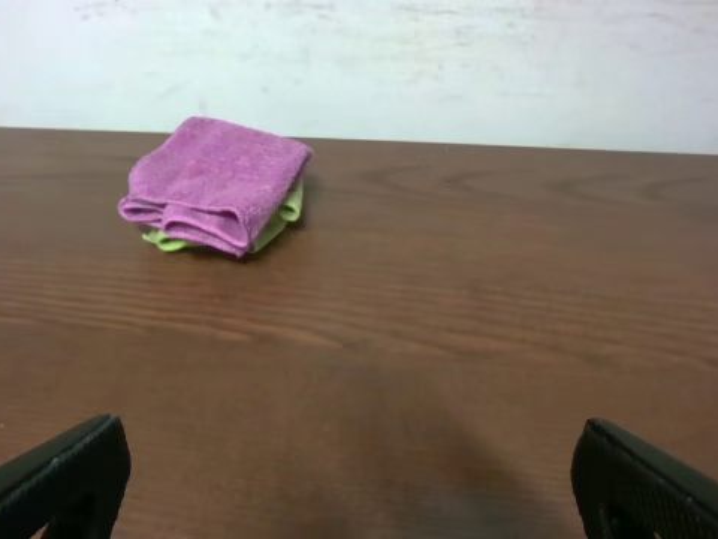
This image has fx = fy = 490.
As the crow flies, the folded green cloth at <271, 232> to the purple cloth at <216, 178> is 0.063 m.
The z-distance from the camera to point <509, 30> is 0.544 m.
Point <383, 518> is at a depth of 0.237 m.
